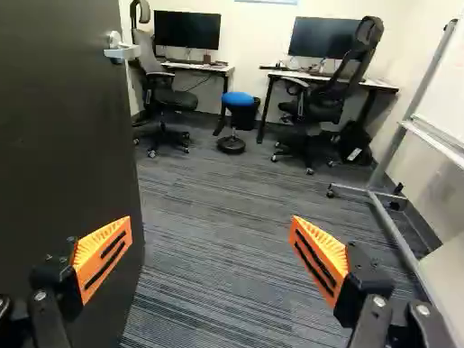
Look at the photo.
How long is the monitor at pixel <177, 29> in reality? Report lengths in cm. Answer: 79.0 centimetres
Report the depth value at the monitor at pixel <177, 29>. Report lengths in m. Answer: 2.569 metres
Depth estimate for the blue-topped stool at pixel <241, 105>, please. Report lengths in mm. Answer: 2025 millimetres
